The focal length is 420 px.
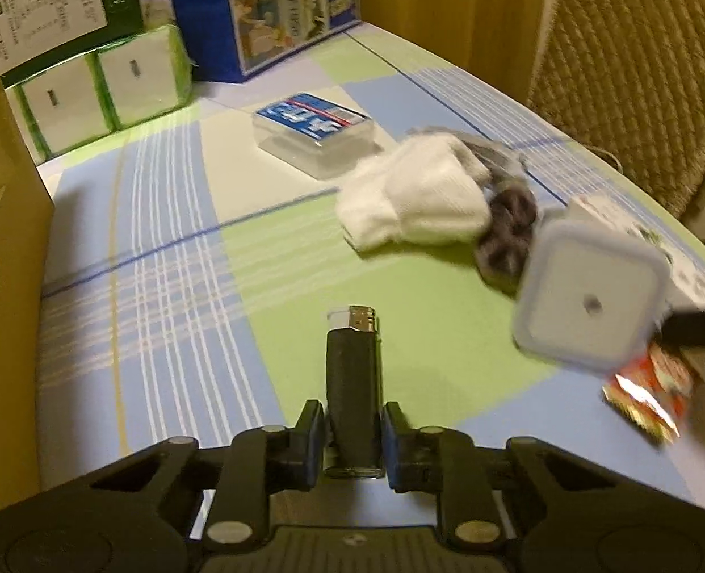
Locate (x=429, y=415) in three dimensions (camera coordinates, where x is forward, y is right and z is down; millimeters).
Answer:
(171, 33, 54)

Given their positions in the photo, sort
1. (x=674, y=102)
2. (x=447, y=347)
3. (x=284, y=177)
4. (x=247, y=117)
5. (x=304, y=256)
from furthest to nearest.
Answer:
(x=674, y=102)
(x=247, y=117)
(x=284, y=177)
(x=304, y=256)
(x=447, y=347)

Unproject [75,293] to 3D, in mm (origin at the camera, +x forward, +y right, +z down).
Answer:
(228, -176, 3)

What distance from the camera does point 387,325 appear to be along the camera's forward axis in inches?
8.06

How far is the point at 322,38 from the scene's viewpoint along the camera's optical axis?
0.512 meters

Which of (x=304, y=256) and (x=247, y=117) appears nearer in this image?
(x=304, y=256)

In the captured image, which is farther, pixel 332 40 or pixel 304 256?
pixel 332 40

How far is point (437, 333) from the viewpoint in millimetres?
200

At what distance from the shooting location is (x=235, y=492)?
7.0 centimetres

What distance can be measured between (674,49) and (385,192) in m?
0.654

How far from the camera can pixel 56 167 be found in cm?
34.1

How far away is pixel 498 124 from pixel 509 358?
0.243 m

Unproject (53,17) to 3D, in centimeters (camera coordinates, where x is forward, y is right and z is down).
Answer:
(25.9, -27.7, -25.6)

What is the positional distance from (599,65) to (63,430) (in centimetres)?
89.0

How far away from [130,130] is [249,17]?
0.576ft

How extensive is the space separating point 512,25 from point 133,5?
0.771 m

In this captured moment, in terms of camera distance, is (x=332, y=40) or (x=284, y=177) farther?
(x=332, y=40)

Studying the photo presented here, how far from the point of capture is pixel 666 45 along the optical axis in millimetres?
470

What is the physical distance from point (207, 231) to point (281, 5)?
338 millimetres

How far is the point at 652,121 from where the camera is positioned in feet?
1.817

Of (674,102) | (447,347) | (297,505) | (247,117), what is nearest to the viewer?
(297,505)

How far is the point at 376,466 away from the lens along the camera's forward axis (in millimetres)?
135

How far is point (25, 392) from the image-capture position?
6.54 inches
